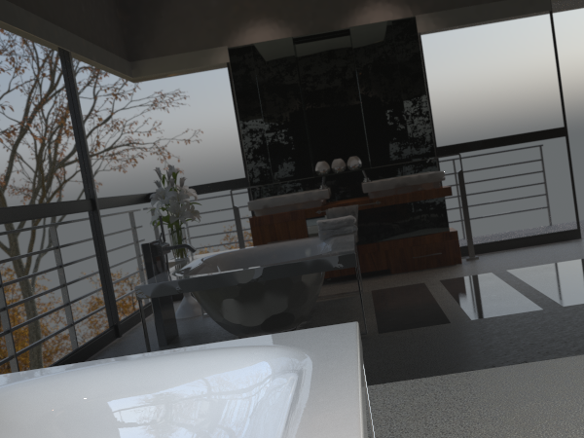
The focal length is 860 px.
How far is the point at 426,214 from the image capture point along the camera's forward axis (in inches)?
151

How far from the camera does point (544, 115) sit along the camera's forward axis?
3.77 metres

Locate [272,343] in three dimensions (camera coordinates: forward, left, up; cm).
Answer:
(256, 6, -37)

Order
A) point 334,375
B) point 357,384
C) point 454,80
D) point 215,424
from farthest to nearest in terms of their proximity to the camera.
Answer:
point 454,80, point 215,424, point 334,375, point 357,384

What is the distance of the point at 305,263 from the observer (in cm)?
388

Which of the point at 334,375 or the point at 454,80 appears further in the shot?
the point at 454,80

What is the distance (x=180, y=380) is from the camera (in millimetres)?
2556

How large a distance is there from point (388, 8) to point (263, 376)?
2.00 meters

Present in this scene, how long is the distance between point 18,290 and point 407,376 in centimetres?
182

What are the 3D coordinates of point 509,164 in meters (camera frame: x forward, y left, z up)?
(3.80, -0.96, 0.24)

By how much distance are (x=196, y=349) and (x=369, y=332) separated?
4.55ft

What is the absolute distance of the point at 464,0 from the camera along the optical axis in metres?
3.77

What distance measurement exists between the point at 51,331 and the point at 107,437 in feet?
5.08

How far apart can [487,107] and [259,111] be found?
1.00 m

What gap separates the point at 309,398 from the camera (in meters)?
1.84

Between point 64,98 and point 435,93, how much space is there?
1.65 m

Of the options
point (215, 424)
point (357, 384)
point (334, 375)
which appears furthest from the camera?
point (215, 424)

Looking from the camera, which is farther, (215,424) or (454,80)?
(454,80)

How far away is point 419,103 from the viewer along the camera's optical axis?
3810 mm

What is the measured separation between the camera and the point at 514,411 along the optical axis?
124 inches

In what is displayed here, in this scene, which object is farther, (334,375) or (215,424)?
(215,424)

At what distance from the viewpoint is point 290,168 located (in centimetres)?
386

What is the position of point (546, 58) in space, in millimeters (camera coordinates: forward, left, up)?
(3761, -1107, 695)
